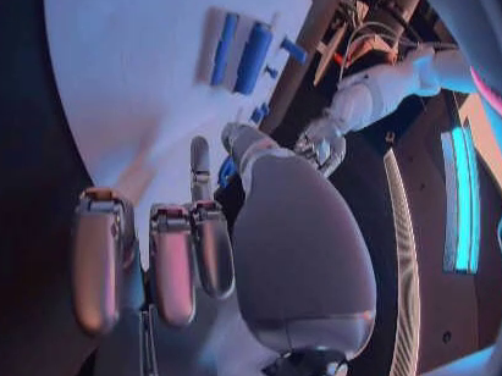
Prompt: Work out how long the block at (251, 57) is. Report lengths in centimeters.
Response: 6.3 centimetres

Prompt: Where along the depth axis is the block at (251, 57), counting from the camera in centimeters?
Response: 14.0 centimetres

